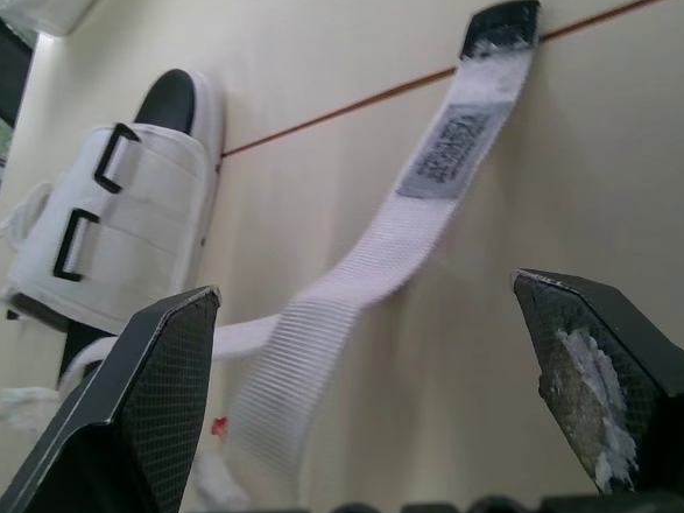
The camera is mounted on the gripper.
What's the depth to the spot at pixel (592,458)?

approx. 73 millimeters

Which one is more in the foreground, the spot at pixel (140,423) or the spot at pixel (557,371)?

the spot at pixel (140,423)

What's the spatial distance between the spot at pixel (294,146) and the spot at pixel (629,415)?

approx. 191 millimeters

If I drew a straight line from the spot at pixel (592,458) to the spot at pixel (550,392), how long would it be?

approx. 16 millimeters

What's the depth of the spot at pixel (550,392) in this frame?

approx. 88 millimeters

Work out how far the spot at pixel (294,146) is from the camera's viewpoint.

approx. 227 millimeters

